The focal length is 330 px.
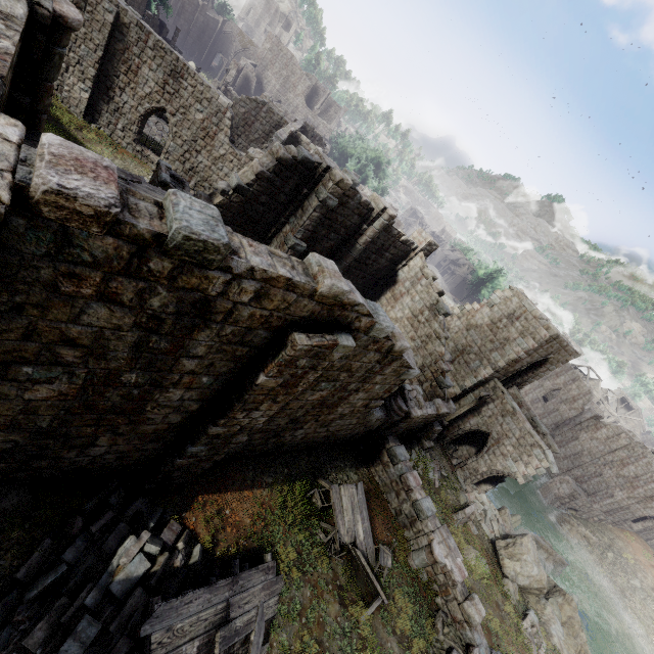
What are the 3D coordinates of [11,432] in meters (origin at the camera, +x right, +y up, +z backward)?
(-5.10, -1.71, -5.29)

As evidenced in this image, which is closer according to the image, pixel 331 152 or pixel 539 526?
pixel 539 526

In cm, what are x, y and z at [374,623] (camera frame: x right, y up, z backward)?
(147, -917, -1010)

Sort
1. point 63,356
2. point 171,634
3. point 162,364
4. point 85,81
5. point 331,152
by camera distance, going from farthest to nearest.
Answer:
1. point 331,152
2. point 85,81
3. point 171,634
4. point 162,364
5. point 63,356

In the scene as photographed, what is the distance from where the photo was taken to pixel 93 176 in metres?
3.04

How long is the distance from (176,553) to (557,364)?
25.0 metres

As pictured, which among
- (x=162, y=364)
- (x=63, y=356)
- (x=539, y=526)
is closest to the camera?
(x=63, y=356)

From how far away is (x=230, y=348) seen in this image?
5613 mm

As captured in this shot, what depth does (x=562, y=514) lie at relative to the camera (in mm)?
33375

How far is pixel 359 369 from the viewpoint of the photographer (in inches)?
336

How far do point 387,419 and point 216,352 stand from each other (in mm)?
10172

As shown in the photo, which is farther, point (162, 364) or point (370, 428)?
point (370, 428)

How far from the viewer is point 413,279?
20.8 metres

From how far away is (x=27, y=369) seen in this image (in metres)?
4.30

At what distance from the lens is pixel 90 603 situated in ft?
19.9

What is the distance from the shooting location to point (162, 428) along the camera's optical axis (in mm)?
7031

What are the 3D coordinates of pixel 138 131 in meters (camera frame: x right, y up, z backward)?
(-11.81, 12.26, -20.48)

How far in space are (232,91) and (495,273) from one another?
2655 inches

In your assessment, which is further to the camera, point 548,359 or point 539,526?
point 539,526

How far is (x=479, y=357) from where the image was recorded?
21812 mm

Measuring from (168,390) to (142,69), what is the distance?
2168 centimetres

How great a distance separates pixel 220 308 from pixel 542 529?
38.9 meters

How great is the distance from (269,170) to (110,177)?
440 inches
